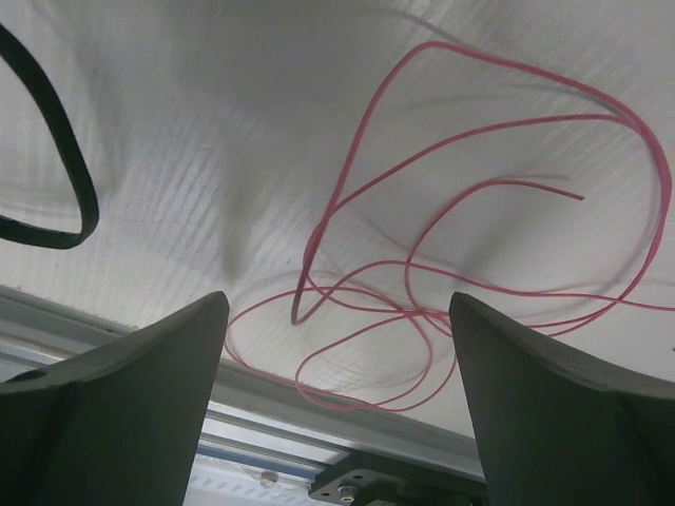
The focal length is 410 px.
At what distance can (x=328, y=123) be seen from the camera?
0.11m

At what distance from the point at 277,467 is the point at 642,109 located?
0.897 feet

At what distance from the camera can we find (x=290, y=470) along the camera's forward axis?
27.9 cm

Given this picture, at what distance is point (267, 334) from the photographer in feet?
0.58

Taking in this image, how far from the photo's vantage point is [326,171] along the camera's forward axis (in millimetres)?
121

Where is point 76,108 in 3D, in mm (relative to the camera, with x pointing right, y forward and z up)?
(-70, 108, 40)

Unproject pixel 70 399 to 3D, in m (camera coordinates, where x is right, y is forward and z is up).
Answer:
(-0.043, 0.065, -0.022)

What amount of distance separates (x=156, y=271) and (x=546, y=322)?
0.509ft

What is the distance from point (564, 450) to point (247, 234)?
0.10 m

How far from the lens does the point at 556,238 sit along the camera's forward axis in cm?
13.8

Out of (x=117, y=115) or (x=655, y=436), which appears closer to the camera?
(x=655, y=436)

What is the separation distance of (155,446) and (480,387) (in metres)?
0.09

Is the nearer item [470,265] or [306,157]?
[306,157]

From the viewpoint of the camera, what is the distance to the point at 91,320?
0.562 ft

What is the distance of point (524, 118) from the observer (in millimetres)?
110

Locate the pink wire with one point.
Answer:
[443, 263]

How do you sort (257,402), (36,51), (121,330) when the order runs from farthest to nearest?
1. (257,402)
2. (121,330)
3. (36,51)

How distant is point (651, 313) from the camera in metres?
0.16
